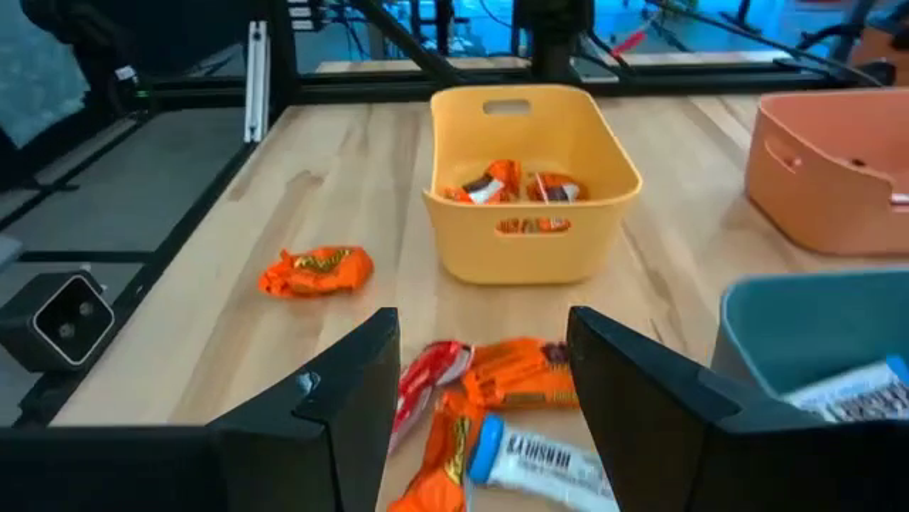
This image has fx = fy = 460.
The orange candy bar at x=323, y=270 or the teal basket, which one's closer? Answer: It's the teal basket.
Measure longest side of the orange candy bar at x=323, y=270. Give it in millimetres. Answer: Probably 78 millimetres.
